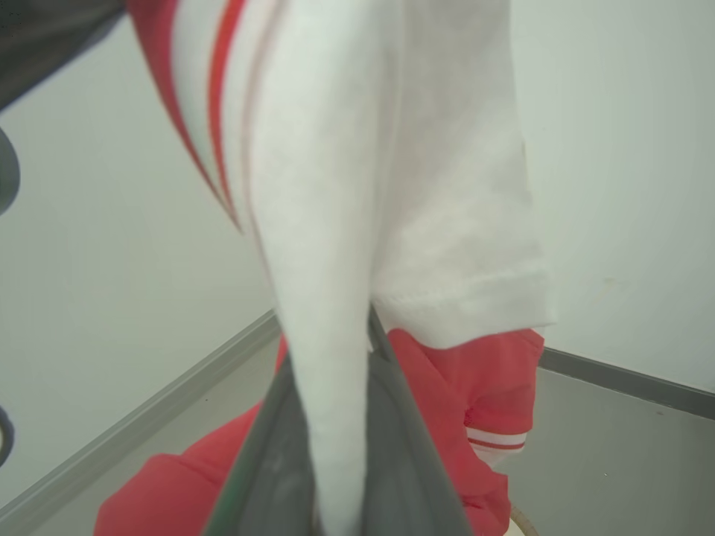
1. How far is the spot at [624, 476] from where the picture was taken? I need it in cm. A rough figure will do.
I'd estimate 49 cm.
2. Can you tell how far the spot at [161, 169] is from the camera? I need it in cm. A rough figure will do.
That's 64 cm.
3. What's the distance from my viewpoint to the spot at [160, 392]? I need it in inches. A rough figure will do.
About 27 in from the camera.
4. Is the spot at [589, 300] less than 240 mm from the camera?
Nope.
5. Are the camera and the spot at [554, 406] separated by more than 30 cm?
Yep.
